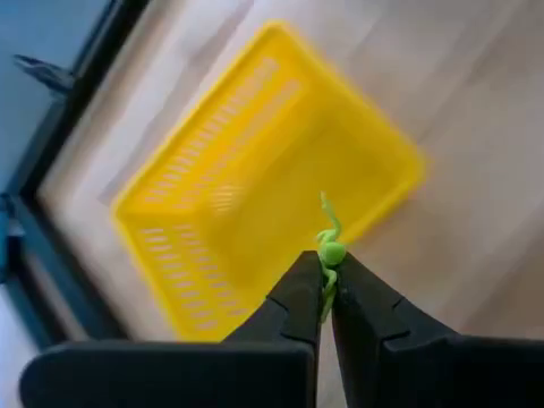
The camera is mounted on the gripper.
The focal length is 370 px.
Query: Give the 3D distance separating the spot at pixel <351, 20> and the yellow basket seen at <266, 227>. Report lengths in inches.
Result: 5.5
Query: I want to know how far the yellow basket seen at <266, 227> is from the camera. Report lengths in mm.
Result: 242
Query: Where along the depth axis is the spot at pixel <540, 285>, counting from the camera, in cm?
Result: 17.0
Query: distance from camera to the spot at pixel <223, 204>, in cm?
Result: 25.8
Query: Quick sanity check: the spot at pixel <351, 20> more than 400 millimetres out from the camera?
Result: Nope.
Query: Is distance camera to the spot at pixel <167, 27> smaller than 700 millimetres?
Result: Yep.
